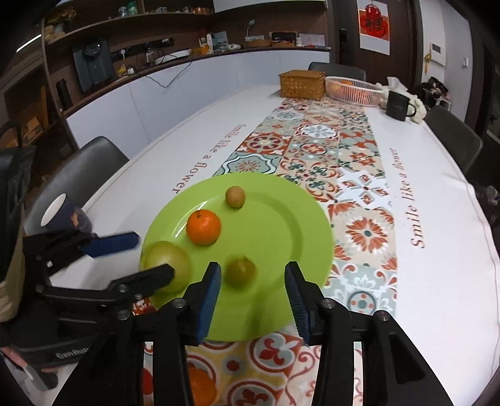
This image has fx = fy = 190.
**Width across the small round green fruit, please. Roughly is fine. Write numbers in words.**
one inch

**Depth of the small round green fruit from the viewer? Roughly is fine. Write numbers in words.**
seven inches

